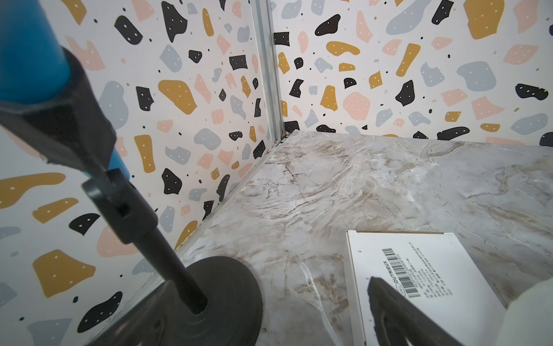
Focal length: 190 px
* **farther from lens, the spot at <335, 114> or the spot at <153, 42>:** spot at <335, 114>
* **farther from lens, the spot at <454, 57> or the spot at <480, 205>:** spot at <454, 57>
* **farther from lens, the spot at <404, 162> or the spot at <306, 258>:** spot at <404, 162>
